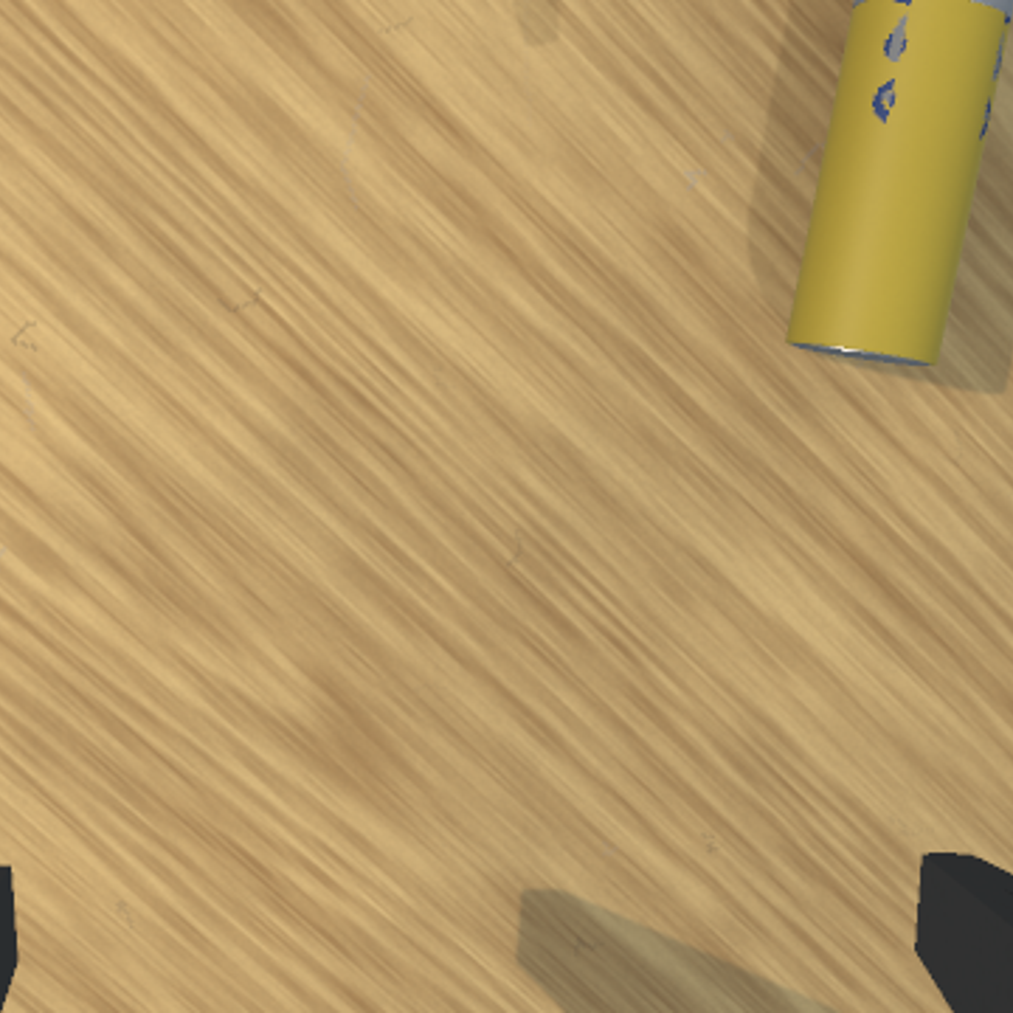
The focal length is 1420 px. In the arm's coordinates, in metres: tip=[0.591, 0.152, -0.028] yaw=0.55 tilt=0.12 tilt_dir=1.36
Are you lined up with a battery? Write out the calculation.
Battery: pixel (899, 178)
Going straight down, the gripper lands at: (377, 704)
Error right in the picture ≈ 0.062 m
Error up in the picture ≈ 0.066 m
Picture right, in the arm's axes = (cos(yaw), sin(yaw)) = (cos(0.55), sin(0.55)) = (0.853, 0.523)
Picture up, in the arm's axes = (-sin(yaw), cos(yaw)) = (-0.523, 0.853)
Move = error right * picture right + error up * picture up = 0.062 * (0.853, 0.523) + 0.066 * (-0.523, 0.853) = (0.018, 0.089) m
Goal = tip + move = (0.591, 0.152) + (0.018, 0.089) = (0.609, 0.241) m
Distance to move = sqrt(0.018^2 + 0.089^2) = 0.091 m
Lined up (within 0.02 m)? 0.091 >= 0.02, so no
